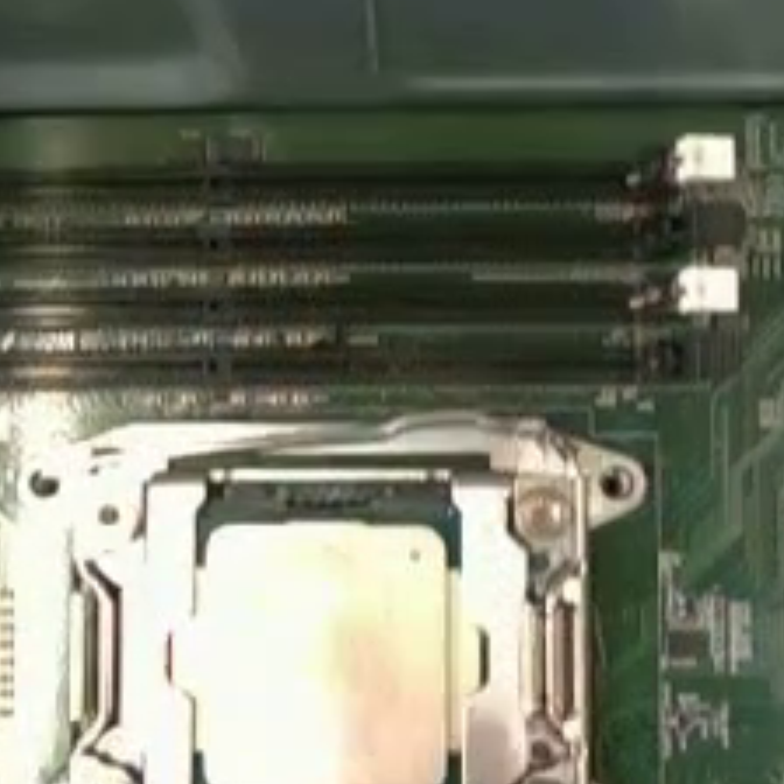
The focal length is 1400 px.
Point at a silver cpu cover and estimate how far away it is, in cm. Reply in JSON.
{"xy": [327, 666], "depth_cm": 21.9}
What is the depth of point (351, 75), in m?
0.223
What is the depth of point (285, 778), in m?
0.218
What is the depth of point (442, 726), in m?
0.218
